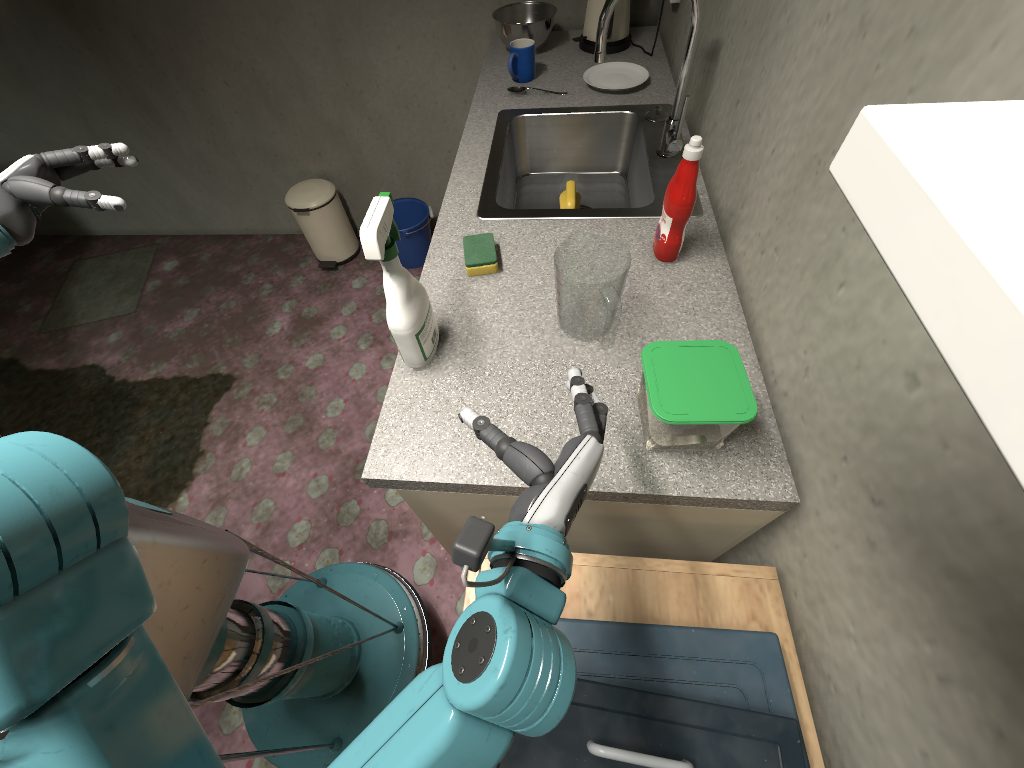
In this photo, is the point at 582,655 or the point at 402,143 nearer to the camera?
the point at 582,655

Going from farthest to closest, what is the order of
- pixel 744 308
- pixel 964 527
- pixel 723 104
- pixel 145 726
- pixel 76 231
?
pixel 76 231 → pixel 723 104 → pixel 744 308 → pixel 964 527 → pixel 145 726

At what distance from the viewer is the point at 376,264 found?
2320 millimetres

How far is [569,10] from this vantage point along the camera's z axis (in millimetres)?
1572

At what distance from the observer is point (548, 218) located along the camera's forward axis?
3.143ft

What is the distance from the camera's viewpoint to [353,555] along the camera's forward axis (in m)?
1.458

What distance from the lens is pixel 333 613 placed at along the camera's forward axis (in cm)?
111.6

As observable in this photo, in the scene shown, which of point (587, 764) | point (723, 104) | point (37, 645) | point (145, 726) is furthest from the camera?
point (723, 104)

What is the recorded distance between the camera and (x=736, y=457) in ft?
2.014

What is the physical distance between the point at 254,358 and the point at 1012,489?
91.26 inches

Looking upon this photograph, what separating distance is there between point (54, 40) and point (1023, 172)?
3.010 meters

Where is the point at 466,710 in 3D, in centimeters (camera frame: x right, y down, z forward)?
(-2.6, 19.0, 24.6)

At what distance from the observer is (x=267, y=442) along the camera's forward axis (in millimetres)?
1734

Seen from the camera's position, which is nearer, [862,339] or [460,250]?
[862,339]

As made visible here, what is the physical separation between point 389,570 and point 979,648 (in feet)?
3.952

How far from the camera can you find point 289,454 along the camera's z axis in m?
1.696

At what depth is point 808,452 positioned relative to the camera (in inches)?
22.09

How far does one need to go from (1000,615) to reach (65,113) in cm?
339.4

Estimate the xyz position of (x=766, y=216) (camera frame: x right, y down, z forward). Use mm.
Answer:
(418, -275, 696)

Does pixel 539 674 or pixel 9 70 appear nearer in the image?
pixel 539 674

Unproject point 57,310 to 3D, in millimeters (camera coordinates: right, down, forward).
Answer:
(-2450, -396, 2284)

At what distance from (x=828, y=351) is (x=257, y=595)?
1.691 metres

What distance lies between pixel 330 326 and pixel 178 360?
72.3 cm
